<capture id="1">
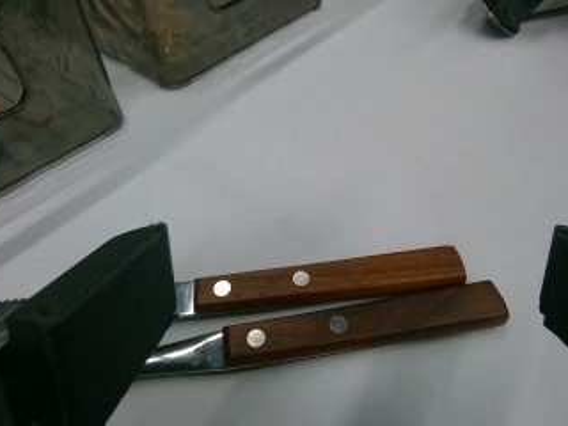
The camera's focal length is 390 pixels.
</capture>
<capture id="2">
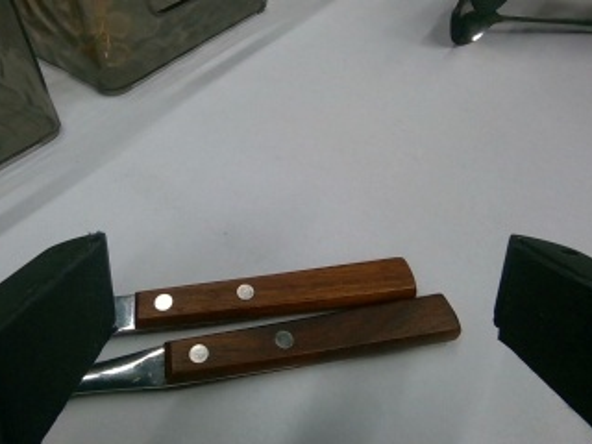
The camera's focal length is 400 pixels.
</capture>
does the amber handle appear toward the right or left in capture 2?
Right
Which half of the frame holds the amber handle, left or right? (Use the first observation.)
Right
